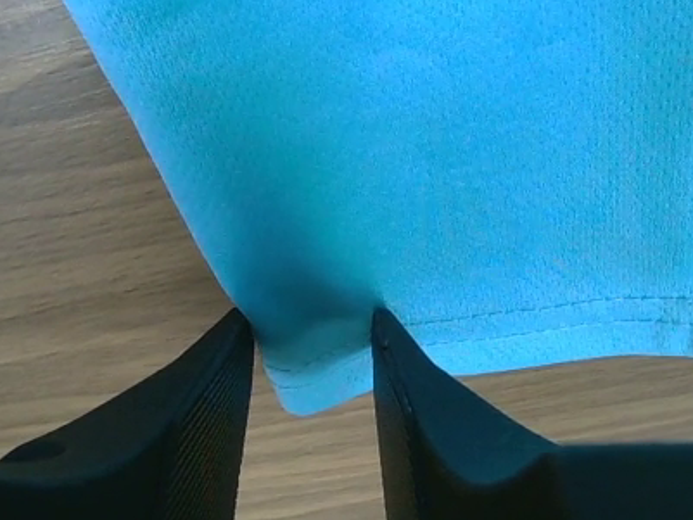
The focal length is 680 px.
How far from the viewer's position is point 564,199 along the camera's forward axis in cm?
12.2

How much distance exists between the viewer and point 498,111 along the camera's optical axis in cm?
11.0

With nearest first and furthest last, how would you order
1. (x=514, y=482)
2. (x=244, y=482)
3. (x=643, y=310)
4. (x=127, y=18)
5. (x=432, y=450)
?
(x=514, y=482), (x=432, y=450), (x=127, y=18), (x=643, y=310), (x=244, y=482)

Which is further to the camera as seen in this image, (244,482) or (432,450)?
(244,482)

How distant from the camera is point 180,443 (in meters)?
0.081

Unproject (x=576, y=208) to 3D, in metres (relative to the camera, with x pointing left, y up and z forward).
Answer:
(-0.042, 0.010, 0.123)

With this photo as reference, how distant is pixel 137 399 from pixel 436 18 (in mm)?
70

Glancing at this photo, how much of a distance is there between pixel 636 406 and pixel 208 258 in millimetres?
125

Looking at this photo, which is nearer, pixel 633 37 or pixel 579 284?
pixel 633 37

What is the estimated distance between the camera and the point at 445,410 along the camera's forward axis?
90 mm

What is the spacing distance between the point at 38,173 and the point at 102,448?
0.215ft

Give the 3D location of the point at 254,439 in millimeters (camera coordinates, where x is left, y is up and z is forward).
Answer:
(25, -49, 187)

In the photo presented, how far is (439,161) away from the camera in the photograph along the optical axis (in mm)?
117

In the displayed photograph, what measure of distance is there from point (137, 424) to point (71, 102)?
0.057 metres

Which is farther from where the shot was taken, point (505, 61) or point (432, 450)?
point (505, 61)

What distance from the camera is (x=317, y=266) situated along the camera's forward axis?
133mm

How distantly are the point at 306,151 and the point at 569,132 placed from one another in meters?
0.044

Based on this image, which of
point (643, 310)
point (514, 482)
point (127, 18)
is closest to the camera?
point (514, 482)

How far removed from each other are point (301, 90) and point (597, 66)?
0.153 ft

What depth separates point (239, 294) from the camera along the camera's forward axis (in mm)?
137

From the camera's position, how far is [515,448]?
75mm

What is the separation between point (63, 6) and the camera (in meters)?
0.100

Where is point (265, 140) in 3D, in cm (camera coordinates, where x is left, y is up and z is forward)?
(1.4, 2.0, 11.3)
